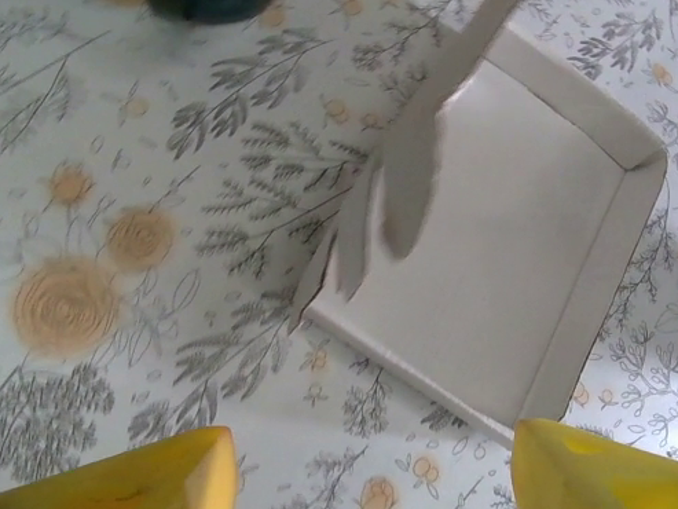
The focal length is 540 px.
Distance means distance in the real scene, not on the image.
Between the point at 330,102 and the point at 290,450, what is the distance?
17.7cm

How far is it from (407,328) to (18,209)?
0.606 ft

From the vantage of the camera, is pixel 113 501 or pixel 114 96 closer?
pixel 113 501

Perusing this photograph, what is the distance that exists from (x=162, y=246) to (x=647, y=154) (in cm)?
27.9

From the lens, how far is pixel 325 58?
294mm

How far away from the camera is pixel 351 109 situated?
291mm

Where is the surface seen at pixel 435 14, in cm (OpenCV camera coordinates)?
(5.9, -14.6, 32.1)

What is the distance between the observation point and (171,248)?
24.9cm

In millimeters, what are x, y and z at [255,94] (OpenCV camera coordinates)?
(-43, -82, 278)

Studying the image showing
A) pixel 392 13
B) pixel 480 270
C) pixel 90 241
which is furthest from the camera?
pixel 392 13

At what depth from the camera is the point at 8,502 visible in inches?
2.73

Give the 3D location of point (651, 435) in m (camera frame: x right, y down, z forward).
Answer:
(0.177, 0.103, 0.293)

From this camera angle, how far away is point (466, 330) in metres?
0.28

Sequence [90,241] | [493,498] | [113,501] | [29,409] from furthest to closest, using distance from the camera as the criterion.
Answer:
[493,498]
[90,241]
[29,409]
[113,501]

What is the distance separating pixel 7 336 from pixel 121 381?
4.8 centimetres

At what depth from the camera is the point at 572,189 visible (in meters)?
0.32

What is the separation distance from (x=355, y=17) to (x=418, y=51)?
0.04 m

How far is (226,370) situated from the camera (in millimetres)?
243

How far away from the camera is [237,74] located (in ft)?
0.91

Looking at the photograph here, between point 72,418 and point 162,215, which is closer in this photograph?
point 72,418

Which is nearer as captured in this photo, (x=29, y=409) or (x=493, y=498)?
(x=29, y=409)

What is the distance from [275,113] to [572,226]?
18.4 centimetres

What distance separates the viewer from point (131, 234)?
0.806 feet
